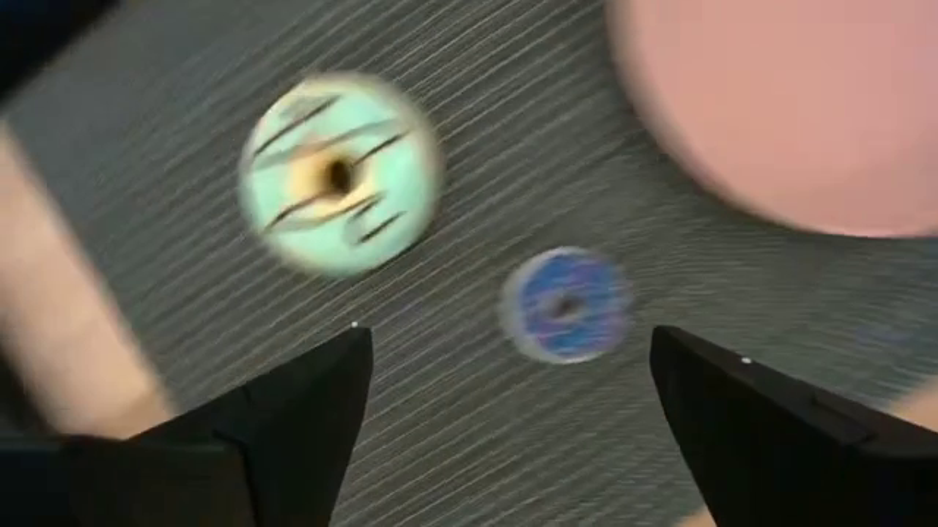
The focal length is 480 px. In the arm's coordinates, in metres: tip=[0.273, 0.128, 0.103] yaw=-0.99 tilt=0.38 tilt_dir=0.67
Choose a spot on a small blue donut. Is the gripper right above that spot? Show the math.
Small blue donut: pixel (564, 305)
Spot straight below the gripper: (505, 316)
Error right in the picture ≈ 0.025 m
Error up in the picture ≈ 0.006 m
Picture right, in the arm's axes = (cos(yaw), sin(yaw)) = (cos(-0.99), sin(-0.99)) = (0.549, -0.836)
Picture up, in the arm's axes = (-sin(yaw), cos(yaw)) = (0.836, 0.549)
Move = error right · picture right + error up · picture up = 0.025 · (0.549, -0.836) + 0.006 · (0.836, 0.549) = (0.019, -0.018) m
New position = tip + move = (0.273, 0.128) + (0.019, -0.018) = (0.292, 0.110) m
Length of the move = √(0.019² + (-0.018)²) = 0.026 m
Lined up (within 0.02 m)? 0.026 ≥ 0.02, so no
